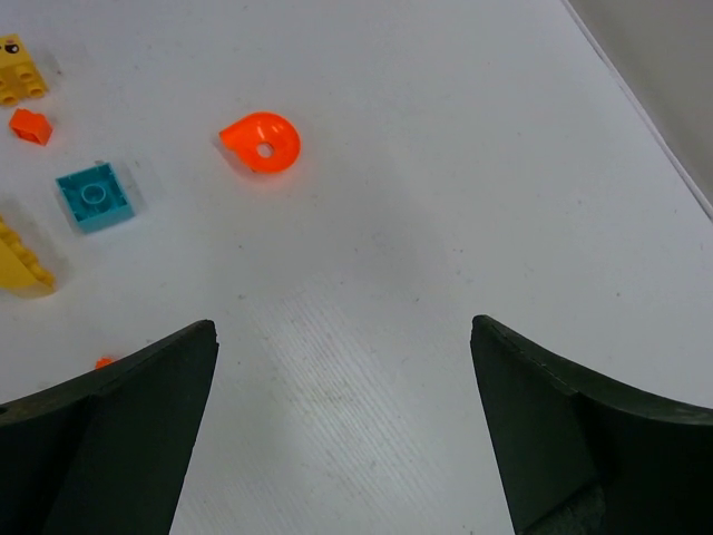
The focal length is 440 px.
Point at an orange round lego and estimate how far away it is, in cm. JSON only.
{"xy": [263, 138], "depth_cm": 31.3}
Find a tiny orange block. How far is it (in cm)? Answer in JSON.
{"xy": [30, 127], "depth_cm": 27.0}
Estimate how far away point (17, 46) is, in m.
0.263
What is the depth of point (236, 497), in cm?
26.9
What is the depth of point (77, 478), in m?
0.077
